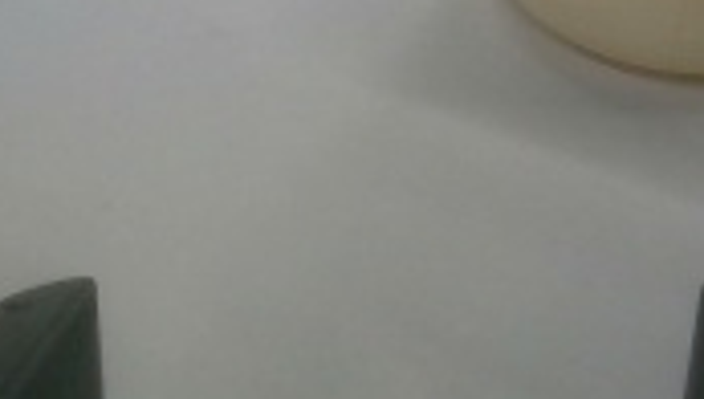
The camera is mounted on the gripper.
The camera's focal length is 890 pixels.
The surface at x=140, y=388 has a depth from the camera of 0.165 m.
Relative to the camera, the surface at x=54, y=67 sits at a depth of 0.229 m.
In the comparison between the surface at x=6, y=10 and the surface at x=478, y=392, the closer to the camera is the surface at x=478, y=392.
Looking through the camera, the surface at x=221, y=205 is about 0.192 m away.
